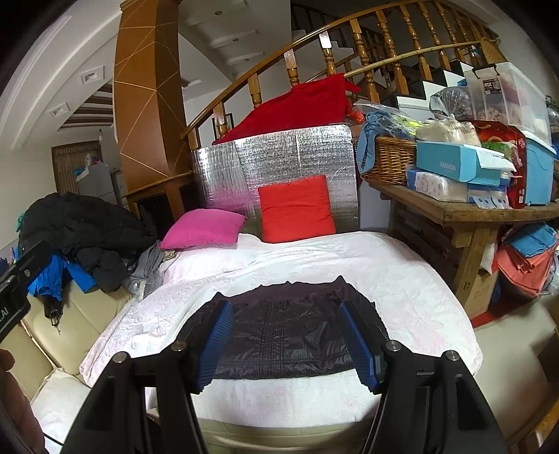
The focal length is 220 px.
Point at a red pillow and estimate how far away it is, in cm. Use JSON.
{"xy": [296, 209], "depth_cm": 118.5}
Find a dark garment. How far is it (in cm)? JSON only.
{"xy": [286, 333], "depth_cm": 44.2}
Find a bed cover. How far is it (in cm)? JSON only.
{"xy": [420, 311], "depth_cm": 49.0}
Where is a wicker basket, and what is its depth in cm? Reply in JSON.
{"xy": [393, 153], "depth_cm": 76.6}
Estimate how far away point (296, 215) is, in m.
1.170
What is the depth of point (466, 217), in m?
0.472
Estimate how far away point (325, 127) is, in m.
1.085
